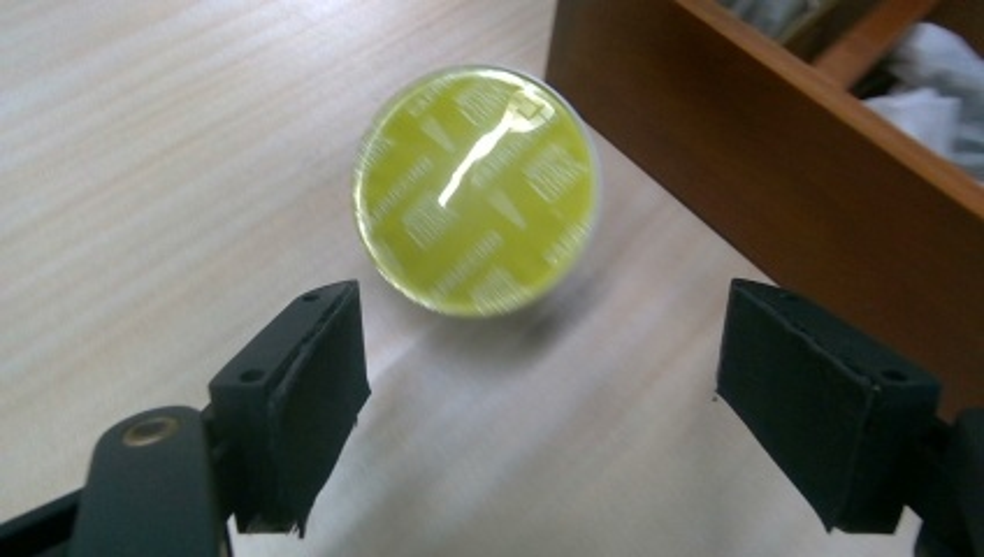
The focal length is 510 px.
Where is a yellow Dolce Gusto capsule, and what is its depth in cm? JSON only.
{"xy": [476, 168], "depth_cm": 10.9}
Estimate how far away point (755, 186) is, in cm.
12.7
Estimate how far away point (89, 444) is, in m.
0.120
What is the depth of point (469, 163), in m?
0.109
